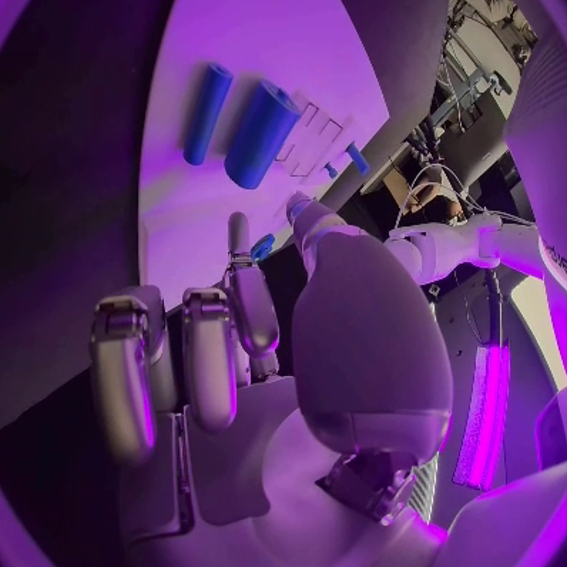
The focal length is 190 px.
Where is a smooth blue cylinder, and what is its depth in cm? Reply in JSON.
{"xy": [215, 80], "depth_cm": 7.3}
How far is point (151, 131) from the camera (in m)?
0.082
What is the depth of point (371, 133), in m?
0.298
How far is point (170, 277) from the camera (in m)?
0.223
